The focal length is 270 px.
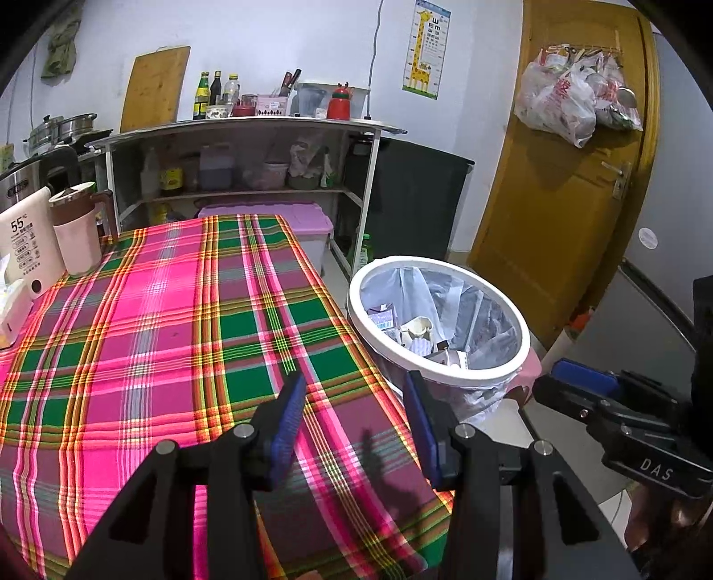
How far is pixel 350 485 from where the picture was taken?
152 mm

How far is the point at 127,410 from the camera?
0.503 feet

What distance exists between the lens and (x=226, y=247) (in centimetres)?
37.9

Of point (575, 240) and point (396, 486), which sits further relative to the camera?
point (575, 240)

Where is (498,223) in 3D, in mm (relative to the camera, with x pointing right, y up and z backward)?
(848, 485, -1383)

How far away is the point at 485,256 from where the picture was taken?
5.008 ft

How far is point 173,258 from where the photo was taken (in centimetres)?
33.6

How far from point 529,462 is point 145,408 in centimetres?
24.3

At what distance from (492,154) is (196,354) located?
170.5 centimetres

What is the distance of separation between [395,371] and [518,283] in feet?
4.384

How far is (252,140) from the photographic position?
3.399ft

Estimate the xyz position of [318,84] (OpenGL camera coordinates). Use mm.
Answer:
(-136, 896, -834)

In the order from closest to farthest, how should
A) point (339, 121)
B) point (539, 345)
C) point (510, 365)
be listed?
point (510, 365), point (339, 121), point (539, 345)

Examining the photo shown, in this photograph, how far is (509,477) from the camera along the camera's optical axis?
0.060 metres

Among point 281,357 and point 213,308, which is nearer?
point 281,357

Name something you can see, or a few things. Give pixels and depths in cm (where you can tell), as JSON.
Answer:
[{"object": "white kettle", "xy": [27, 241]}, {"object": "door", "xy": [566, 192], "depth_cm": 89.1}, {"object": "pink-green plaid cloth", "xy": [178, 335], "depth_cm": 23.0}, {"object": "pink jug", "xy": [78, 232]}, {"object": "white trash bin", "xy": [484, 373], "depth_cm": 23.8}]

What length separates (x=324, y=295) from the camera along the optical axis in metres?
0.315

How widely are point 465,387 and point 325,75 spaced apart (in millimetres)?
1427
